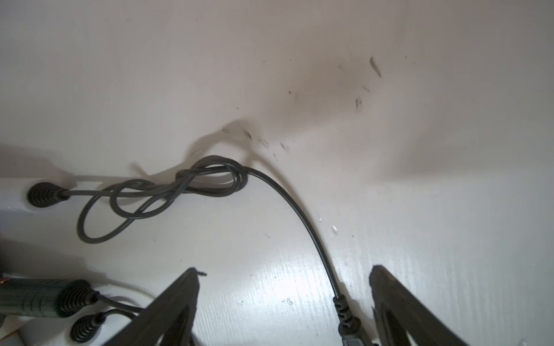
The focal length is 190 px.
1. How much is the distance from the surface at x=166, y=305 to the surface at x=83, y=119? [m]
0.220 m
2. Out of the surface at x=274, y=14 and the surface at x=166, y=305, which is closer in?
the surface at x=166, y=305
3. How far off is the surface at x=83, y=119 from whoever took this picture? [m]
0.195 m
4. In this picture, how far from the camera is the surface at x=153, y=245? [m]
0.195 m
